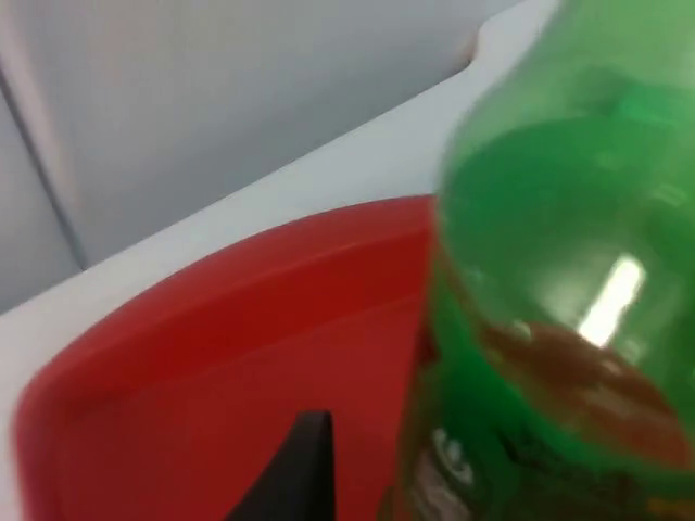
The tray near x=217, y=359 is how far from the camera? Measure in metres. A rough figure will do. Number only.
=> 0.25
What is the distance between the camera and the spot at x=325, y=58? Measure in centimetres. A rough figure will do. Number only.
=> 35
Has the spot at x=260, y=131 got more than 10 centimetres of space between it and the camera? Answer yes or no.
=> yes
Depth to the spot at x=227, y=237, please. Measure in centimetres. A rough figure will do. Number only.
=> 30
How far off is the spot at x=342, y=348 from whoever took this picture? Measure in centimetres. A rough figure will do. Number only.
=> 26
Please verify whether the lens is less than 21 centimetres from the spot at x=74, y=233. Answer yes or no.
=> no
